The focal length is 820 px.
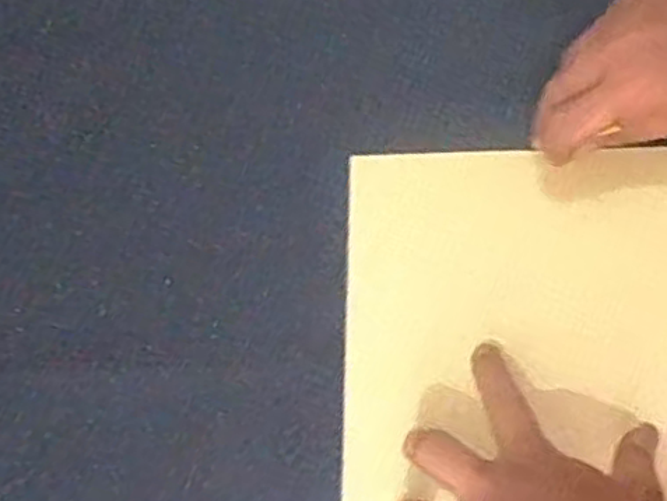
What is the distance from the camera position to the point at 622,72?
1.209ft

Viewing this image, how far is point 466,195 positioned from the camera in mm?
474

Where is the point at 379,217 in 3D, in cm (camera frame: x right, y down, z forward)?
(2.9, -1.9, 48.1)

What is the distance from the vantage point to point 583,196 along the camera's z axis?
1.512ft

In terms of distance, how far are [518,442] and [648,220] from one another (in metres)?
0.153

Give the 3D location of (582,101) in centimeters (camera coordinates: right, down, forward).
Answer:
(12.2, -7.2, 38.5)

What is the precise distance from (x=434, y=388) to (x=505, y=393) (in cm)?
5.7

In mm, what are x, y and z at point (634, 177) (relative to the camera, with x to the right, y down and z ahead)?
(173, -41, 450)

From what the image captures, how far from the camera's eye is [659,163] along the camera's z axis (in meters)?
0.445

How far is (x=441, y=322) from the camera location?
1.546 feet

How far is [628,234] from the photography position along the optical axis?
455mm

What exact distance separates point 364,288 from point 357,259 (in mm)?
17

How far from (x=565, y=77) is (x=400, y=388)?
0.649 ft

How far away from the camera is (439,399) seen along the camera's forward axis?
46.5 centimetres

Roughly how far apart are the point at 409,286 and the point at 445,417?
0.249 feet

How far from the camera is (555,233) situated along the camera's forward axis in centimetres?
46.6

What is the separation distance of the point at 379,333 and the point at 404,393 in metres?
0.037

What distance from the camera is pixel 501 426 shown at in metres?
0.411
